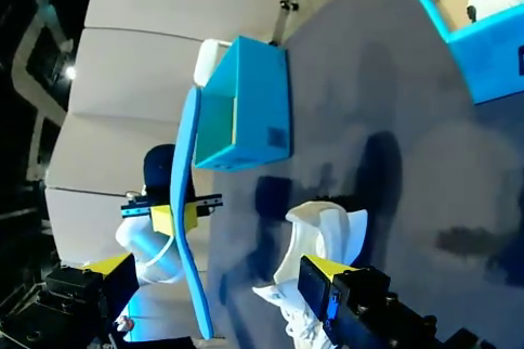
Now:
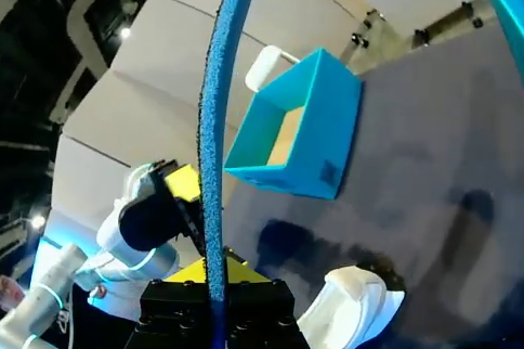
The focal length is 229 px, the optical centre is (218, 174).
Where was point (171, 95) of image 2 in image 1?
[133, 117]
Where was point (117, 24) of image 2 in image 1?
[60, 65]
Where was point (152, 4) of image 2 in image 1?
[87, 39]
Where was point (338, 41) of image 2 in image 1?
[269, 13]
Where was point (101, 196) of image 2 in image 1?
[103, 231]
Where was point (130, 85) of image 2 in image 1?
[93, 121]
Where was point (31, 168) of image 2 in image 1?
[27, 233]
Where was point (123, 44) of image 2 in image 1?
[73, 84]
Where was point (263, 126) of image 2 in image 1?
[218, 117]
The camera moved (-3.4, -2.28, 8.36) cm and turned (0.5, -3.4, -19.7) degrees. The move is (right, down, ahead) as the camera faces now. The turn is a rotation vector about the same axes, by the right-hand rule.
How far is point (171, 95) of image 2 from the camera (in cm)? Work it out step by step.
Same point in image 1: (133, 117)
Lens distortion: too large to triangulate
Depth by eye ≈ 185.3 cm
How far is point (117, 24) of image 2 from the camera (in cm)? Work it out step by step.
Same point in image 1: (60, 65)
Lens distortion: too large to triangulate
Depth by eye ≈ 451.3 cm
